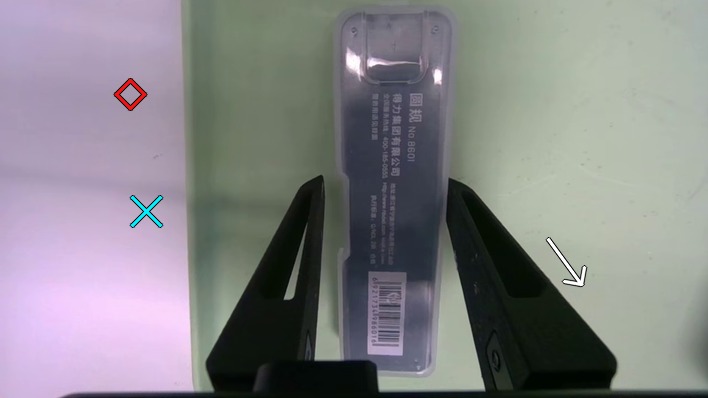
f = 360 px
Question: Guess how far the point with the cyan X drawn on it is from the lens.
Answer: 126 millimetres

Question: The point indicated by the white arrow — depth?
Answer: 115 millimetres

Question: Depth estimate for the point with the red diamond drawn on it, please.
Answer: 113 millimetres

